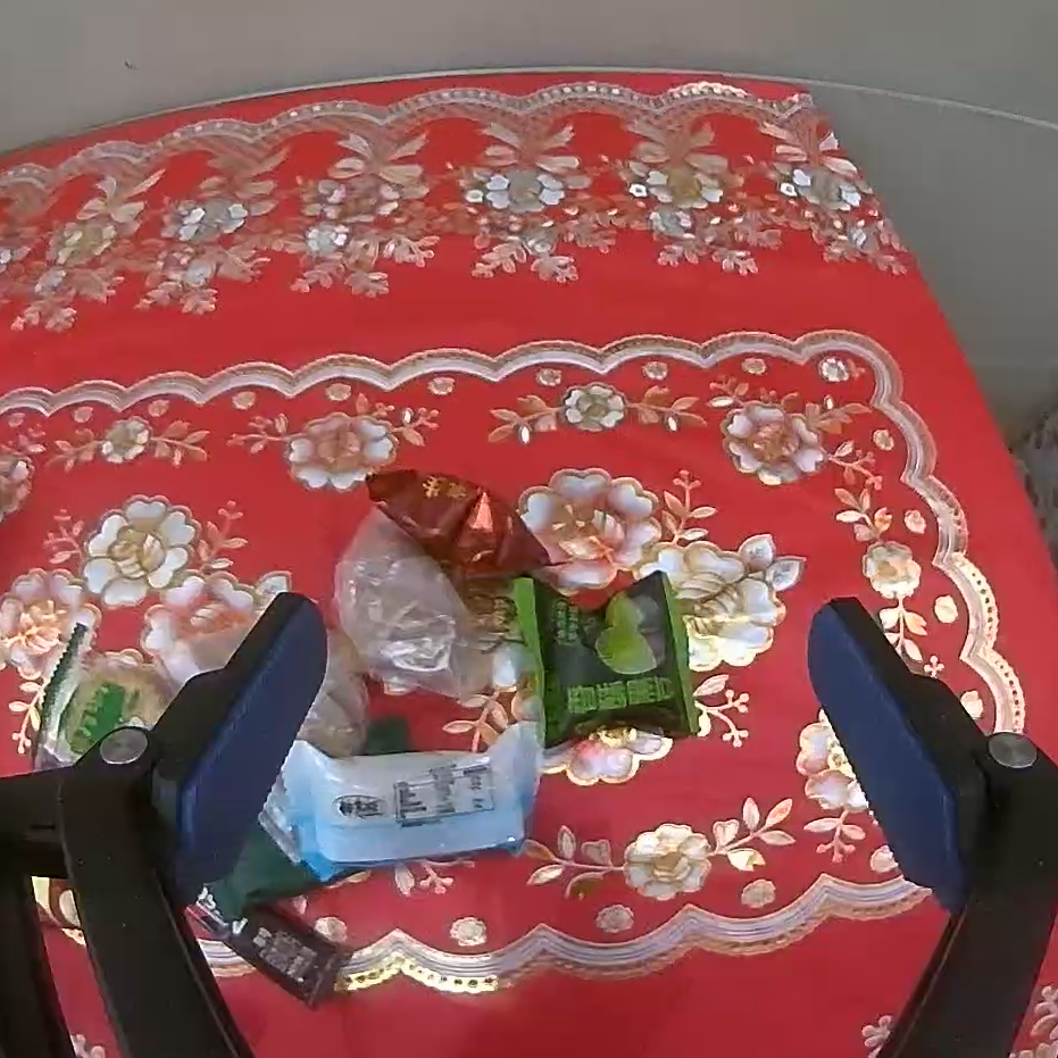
If a reach ended at the red packet located at (452, 522) instead of the green packet located at (616, 657), which way must the arm go to fix it, right or left?
right
Looking at this photo, which side of the green packet located at (616, 657) holds the blue packet located at (407, 796), left or right?
left
With scissors working up from the picture's bottom, which of the red packet located at (452, 522) or the blue packet located at (407, 796) do they reach first?
the blue packet
